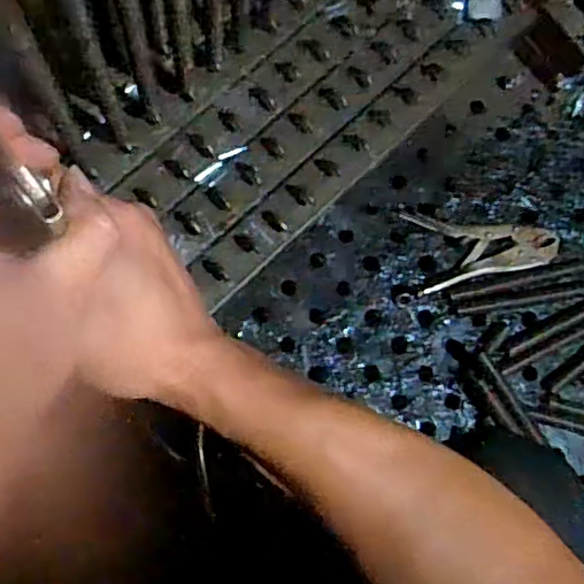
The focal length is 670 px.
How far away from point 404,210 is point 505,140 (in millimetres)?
180

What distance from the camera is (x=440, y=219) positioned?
34.69 inches

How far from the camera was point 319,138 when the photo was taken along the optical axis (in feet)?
2.57

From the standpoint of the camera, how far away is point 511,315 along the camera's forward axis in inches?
34.51

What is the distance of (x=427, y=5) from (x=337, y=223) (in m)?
0.28

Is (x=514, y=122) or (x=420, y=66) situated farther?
(x=514, y=122)

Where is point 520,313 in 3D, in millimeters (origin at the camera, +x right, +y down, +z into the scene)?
(307, 30, 882)

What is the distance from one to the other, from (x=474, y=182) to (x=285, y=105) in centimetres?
27.5

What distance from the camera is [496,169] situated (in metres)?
0.91

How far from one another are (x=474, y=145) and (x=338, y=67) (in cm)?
22.0

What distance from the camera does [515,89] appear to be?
0.91m

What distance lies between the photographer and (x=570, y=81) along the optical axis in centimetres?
91.9

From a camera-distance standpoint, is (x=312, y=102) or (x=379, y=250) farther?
(x=379, y=250)

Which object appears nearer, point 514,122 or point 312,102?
point 312,102

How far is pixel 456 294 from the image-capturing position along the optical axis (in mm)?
868

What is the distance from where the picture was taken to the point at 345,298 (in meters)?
0.86

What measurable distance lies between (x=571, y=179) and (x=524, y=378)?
0.28m

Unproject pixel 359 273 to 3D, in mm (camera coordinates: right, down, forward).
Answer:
(88, -23, 867)

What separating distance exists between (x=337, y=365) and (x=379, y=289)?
0.11 m

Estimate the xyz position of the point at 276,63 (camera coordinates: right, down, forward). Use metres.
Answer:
(-0.016, -0.260, 0.801)

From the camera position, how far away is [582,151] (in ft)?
3.05
